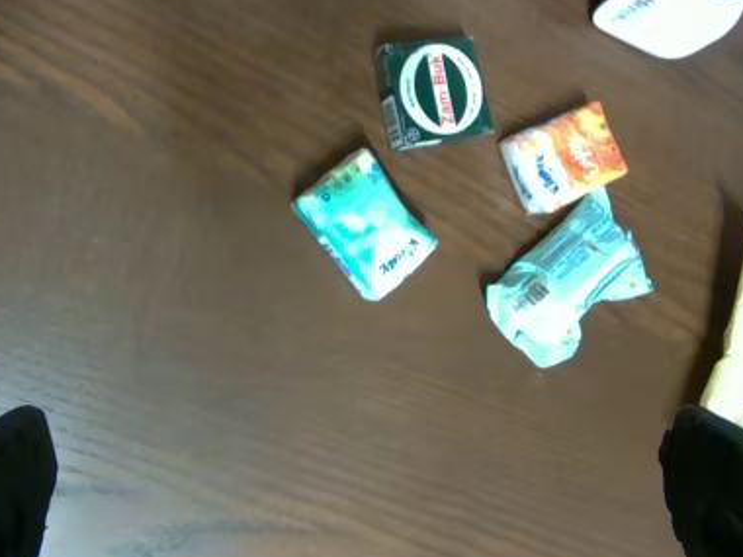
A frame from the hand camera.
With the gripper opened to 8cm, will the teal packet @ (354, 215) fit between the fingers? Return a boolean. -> True
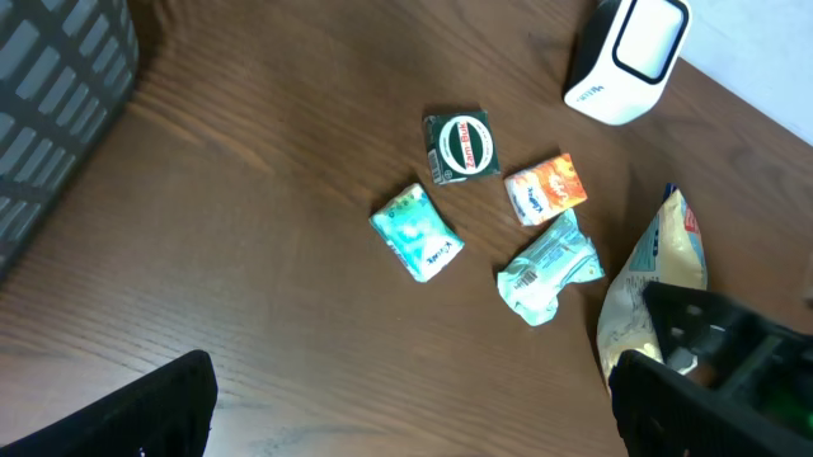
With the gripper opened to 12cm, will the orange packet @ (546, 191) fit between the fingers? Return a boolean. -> True
